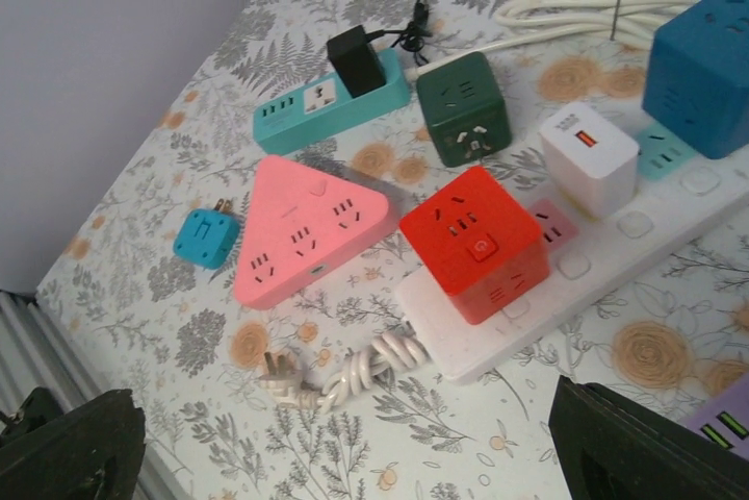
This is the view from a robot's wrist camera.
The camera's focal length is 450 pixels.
<question>Moving the white adapter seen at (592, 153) horizontally to reach the dark green cube seen at (457, 89): right or left?</question>
<answer>Left</answer>
<question>Quick check: is the dark green cube seen at (457, 89) less than 7.3 centimetres wide? Reply YES or NO.</question>
<answer>YES</answer>
